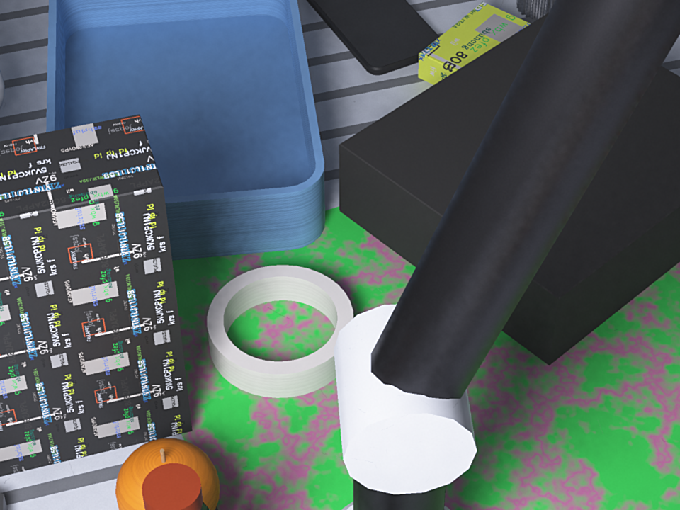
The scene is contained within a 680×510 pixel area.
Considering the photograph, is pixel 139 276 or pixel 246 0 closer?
pixel 139 276

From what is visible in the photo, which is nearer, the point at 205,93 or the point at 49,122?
the point at 49,122

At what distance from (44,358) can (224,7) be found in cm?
47.0

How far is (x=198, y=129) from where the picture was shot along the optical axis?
118.4 cm

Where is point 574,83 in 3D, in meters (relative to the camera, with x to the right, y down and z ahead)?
(0.094, -0.069, 0.614)

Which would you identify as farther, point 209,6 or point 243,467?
point 209,6

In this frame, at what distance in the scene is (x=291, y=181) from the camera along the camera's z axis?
3.751 feet

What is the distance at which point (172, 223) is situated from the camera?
3.494ft

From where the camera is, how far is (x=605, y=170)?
1.056 m

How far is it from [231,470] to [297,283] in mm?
150

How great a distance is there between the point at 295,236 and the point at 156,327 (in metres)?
0.207

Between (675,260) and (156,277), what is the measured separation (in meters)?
0.396

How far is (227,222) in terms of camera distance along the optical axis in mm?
1071

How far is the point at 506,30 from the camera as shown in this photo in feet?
4.050

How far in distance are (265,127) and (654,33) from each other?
0.618 metres

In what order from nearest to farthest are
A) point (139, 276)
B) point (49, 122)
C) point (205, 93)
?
point (139, 276), point (49, 122), point (205, 93)

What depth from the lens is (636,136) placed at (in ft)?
3.546

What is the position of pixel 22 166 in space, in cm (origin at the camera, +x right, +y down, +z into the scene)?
(-17.4, -4.9, 84.2)

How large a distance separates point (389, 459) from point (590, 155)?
204 mm

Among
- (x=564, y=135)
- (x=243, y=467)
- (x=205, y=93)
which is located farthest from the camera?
(x=205, y=93)

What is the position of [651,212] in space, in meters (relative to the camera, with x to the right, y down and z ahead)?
(0.208, -0.028, 1.027)

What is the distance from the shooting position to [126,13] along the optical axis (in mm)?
1269

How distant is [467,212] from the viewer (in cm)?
67.7
